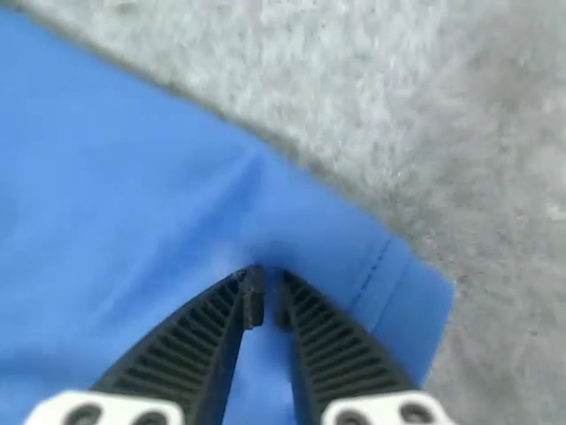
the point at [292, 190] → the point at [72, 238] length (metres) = 0.074
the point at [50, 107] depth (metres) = 0.133
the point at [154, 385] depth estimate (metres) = 0.080
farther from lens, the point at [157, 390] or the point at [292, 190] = point at [292, 190]
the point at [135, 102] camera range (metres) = 0.131
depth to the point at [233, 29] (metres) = 0.137
